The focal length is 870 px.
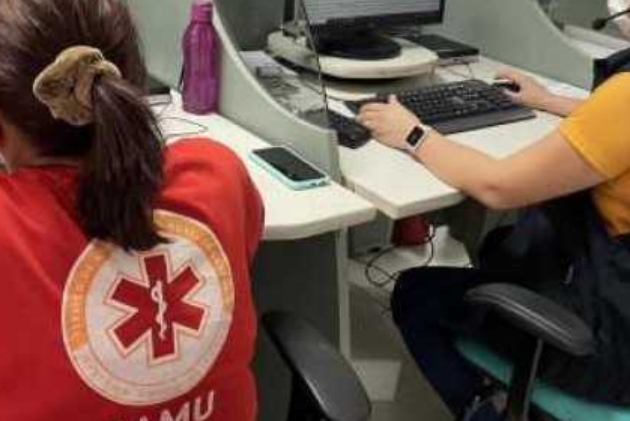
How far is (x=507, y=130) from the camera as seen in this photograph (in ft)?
6.34

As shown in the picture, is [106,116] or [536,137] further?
[536,137]

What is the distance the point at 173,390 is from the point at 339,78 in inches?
51.5

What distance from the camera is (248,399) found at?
0.99 metres

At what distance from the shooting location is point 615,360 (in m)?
1.45

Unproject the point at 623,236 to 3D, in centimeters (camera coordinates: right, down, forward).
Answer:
(50, 4, 145)

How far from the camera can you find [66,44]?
823 millimetres

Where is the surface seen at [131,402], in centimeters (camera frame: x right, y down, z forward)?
(-18, 19, 85)

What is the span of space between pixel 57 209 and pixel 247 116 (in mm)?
899

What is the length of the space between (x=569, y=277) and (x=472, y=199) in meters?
0.22

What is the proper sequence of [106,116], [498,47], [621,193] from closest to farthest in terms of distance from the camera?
[106,116] → [621,193] → [498,47]

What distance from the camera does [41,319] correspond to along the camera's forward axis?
81 cm

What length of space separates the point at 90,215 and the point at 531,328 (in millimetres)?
801

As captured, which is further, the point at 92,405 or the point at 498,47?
the point at 498,47

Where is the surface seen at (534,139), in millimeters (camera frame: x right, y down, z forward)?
(474, -155, 1899)

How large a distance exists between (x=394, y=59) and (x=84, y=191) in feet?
4.55

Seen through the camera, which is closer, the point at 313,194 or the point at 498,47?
the point at 313,194

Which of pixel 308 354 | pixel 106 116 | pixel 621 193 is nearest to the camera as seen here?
pixel 106 116

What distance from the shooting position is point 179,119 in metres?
1.73

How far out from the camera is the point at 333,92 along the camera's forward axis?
2.04 metres

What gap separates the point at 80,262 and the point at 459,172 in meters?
0.92

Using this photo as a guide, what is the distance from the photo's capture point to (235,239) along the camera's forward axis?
3.17ft

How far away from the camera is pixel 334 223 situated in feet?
4.63
